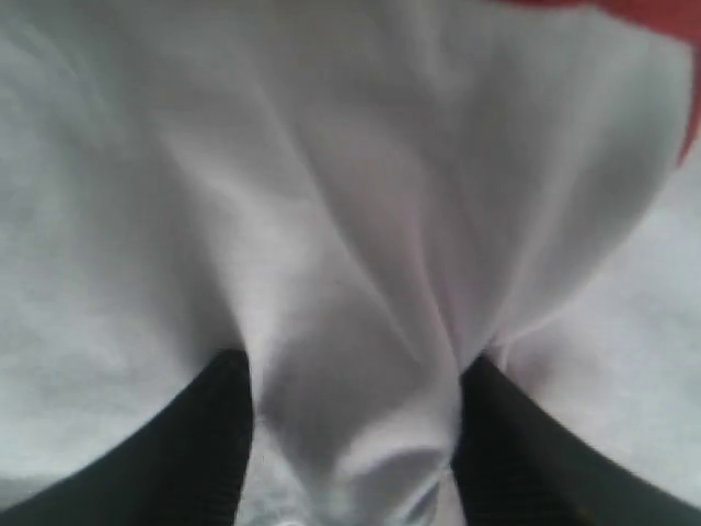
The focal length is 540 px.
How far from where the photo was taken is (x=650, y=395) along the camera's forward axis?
119 millimetres

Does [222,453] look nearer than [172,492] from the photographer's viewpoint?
No

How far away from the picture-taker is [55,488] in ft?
0.225

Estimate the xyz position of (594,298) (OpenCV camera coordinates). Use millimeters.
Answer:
(50, 12, 111)

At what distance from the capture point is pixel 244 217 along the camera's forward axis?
0.333 feet

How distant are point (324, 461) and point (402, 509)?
0.018m

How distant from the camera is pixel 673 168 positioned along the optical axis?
0.098 m

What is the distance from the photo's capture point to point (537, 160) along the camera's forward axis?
9.9cm

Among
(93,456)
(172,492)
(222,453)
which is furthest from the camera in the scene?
(93,456)

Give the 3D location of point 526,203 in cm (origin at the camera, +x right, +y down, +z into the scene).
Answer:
(3.3, -0.7, 10.1)

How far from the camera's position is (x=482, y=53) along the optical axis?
0.096 m

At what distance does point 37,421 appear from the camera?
0.118m

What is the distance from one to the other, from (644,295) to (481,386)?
4.2 cm

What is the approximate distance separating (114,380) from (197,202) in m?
0.041

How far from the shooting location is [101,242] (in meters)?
0.103

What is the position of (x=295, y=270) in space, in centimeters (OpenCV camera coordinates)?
(-1.0, 0.6, 10.5)

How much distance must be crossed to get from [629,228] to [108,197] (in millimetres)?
97

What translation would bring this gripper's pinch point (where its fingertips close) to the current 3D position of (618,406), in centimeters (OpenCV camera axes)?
(6.0, 0.5, 0.1)

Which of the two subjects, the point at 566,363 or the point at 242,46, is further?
the point at 566,363

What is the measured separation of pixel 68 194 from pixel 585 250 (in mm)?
97

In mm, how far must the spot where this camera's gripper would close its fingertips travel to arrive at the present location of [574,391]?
51

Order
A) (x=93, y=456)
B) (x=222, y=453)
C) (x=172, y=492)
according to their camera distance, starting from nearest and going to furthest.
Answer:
(x=172, y=492)
(x=222, y=453)
(x=93, y=456)

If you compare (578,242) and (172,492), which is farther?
(578,242)

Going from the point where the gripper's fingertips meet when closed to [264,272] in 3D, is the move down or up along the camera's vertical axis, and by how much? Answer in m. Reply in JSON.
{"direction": "up", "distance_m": 0.026}

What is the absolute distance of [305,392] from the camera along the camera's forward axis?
11.0 cm

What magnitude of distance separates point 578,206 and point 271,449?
0.079 m

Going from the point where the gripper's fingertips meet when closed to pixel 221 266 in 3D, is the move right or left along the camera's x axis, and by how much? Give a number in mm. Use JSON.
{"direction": "left", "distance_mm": 24}
